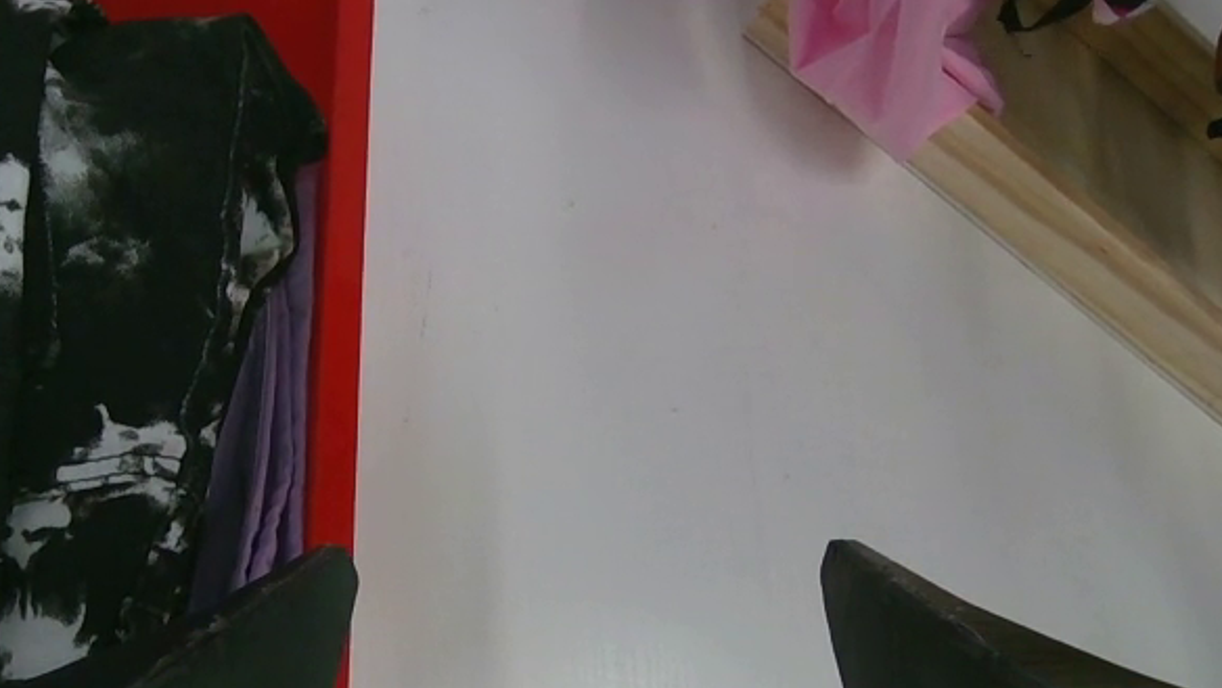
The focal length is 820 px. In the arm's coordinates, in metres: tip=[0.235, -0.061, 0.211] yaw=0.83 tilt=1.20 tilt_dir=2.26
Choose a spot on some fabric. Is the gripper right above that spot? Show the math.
Fabric: at (877, 21)
Where the gripper would land: (427, 636)
Offset right in the picture: about 0.199 m
Offset up in the picture: about 0.300 m
Picture right, in the arm's axes = (cos(yaw), sin(yaw)) = (cos(0.83), sin(0.83)) = (0.675, 0.738)
Picture up, in the arm's axes = (-sin(yaw), cos(yaw)) = (-0.738, 0.675)
Move = offset right * picture right + offset up * picture up = 0.199 * (0.675, 0.738) + 0.300 * (-0.738, 0.675) = (-0.087, 0.349) m
New position = tip + move = (0.235, -0.061) + (-0.087, 0.349) = (0.148, 0.288) m
Length of the move = sqrt((-0.087)^2 + 0.349^2) = 0.360 m
Lined up (within 0.02 m)? 0.360 >= 0.02, so no
